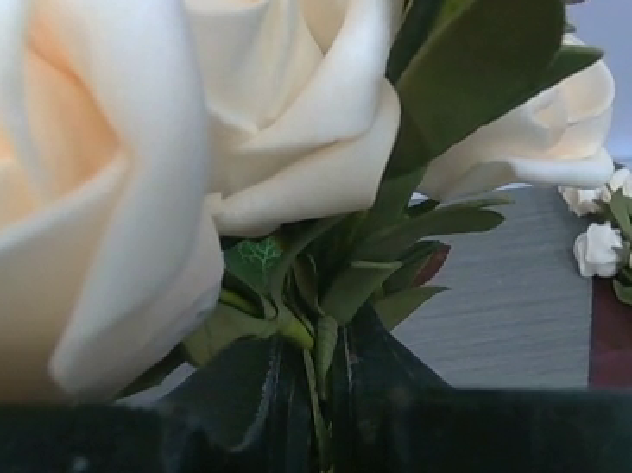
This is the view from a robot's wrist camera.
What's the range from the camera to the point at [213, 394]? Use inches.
3.4in
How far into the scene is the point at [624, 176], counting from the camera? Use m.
0.577m
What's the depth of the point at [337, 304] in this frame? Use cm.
12.3cm
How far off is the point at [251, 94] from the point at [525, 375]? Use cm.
48.0cm
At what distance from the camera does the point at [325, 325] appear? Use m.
0.119m
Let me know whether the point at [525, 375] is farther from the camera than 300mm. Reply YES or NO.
YES
